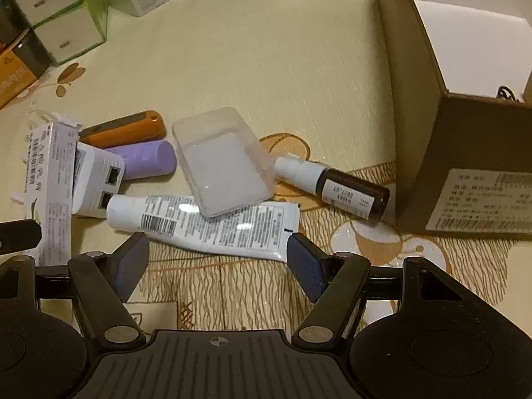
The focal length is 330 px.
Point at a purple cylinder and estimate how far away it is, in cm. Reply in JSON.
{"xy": [148, 158], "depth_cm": 26.4}
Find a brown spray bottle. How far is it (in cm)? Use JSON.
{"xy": [342, 185], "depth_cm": 20.6}
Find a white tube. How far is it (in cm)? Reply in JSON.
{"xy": [205, 222], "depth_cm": 23.1}
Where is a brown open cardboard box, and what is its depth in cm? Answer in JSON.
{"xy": [486, 145], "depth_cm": 11.2}
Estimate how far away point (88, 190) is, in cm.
24.3
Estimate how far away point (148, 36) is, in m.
0.457
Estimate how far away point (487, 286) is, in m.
0.148
